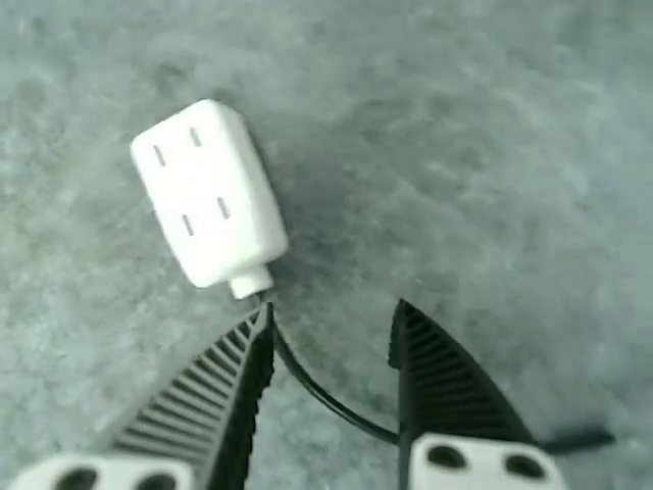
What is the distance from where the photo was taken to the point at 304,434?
151mm

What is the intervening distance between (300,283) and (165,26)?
0.100 m

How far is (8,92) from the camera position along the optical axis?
0.543ft

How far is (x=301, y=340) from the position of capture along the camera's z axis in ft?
0.498

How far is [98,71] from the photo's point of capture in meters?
0.162

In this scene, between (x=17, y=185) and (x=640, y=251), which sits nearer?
(x=640, y=251)

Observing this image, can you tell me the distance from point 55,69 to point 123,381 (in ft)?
0.367

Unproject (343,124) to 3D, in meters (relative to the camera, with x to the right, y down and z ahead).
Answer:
(0.006, -0.040, 0.153)

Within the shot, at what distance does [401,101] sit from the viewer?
0.496ft

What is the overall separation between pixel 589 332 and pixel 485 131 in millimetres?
70

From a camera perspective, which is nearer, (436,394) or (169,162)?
(436,394)

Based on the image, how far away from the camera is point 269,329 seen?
0.120 metres

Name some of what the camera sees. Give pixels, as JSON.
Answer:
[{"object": "black cord", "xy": [336, 408]}]

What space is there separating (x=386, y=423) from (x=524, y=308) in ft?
0.187

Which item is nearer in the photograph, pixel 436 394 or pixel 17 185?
pixel 436 394

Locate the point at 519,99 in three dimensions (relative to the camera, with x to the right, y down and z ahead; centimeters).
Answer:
(6.2, -4.7, 14.7)

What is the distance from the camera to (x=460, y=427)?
83 mm

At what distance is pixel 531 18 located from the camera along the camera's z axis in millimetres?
148
